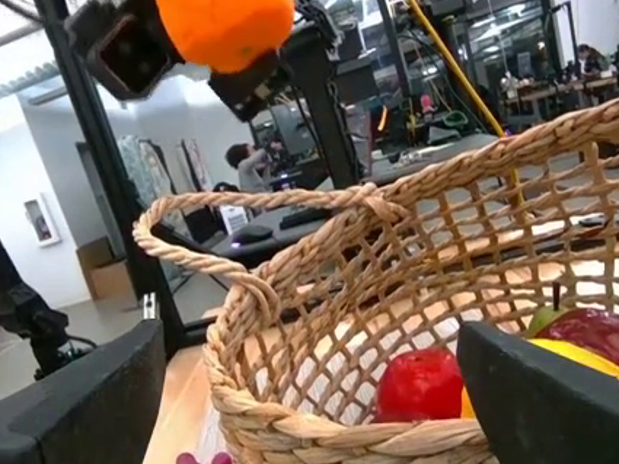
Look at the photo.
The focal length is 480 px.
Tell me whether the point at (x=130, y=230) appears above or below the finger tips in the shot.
above
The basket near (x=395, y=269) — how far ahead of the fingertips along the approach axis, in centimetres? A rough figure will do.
24 cm
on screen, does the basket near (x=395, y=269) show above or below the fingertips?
above
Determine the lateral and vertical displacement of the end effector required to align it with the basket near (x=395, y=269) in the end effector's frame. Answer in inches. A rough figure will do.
3 in to the right, then 3 in down
